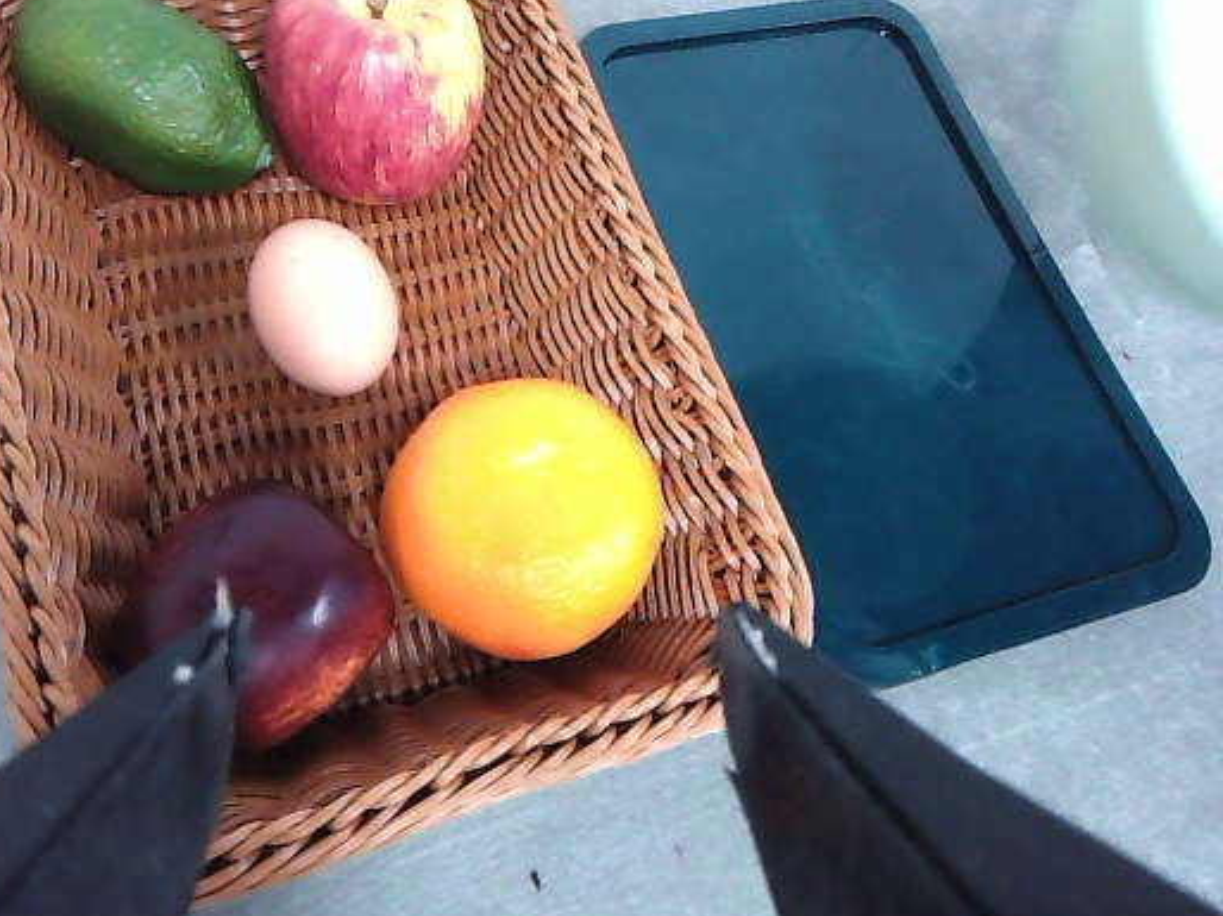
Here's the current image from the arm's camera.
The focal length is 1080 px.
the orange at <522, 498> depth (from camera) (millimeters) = 278
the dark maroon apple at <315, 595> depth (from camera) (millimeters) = 260
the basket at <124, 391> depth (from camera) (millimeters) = 337
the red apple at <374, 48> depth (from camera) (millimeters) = 320
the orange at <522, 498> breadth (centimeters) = 7.3
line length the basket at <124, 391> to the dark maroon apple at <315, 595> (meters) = 0.116
